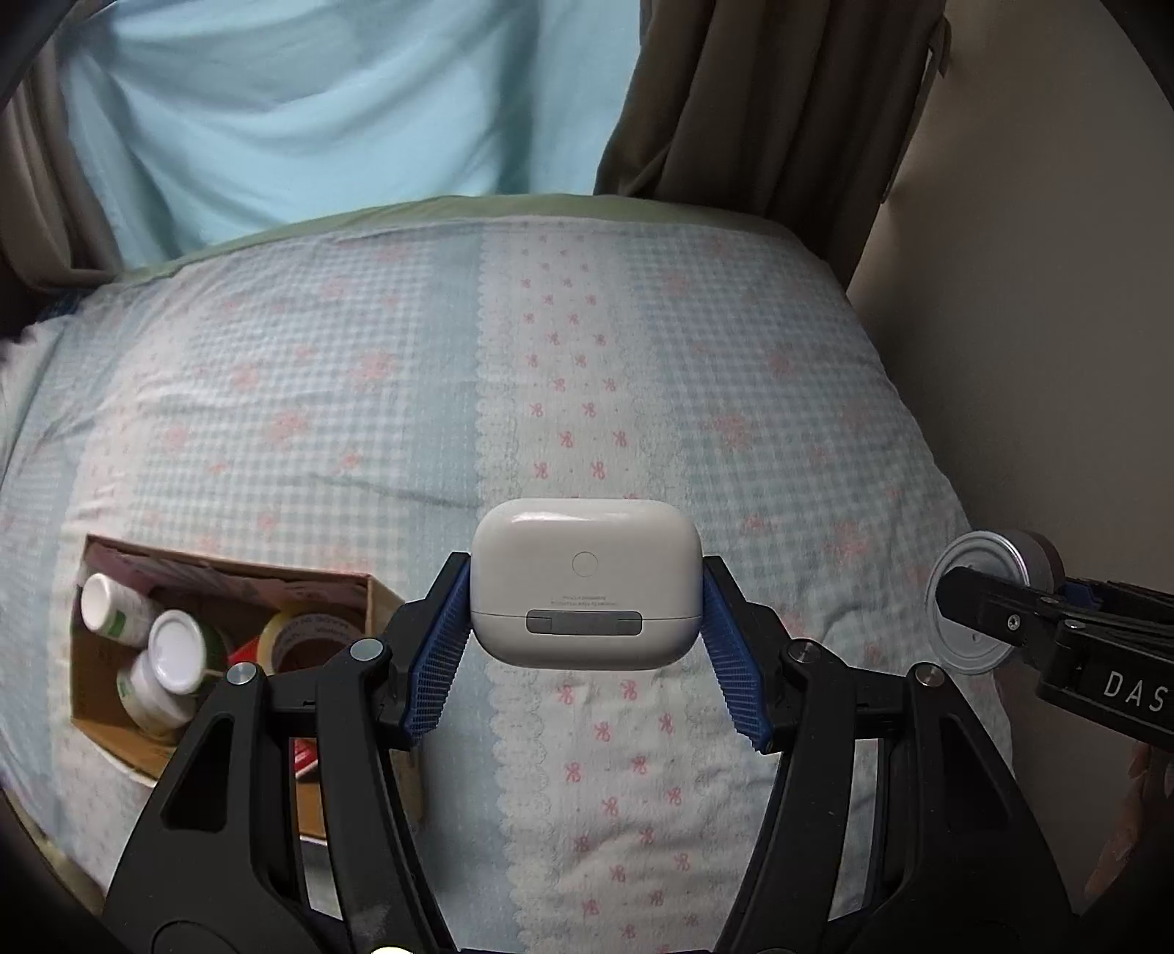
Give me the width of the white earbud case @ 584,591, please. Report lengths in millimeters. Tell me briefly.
The width of the white earbud case @ 584,591 is 55 mm.
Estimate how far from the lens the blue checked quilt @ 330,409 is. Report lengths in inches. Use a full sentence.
The distance between the lens and the blue checked quilt @ 330,409 is 15.3 in.
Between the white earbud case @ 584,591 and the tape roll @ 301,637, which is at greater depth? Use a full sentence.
Between the white earbud case @ 584,591 and the tape roll @ 301,637, the greater distance from the camera belongs to the tape roll.
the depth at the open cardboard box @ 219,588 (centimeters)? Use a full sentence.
The estimated depth of the open cardboard box @ 219,588 from the camera is 25.4 cm.
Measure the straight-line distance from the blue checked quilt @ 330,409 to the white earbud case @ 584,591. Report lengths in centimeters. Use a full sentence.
The estimated distance from the white earbud case @ 584,591 to the blue checked quilt @ 330,409 is 38.9 cm.
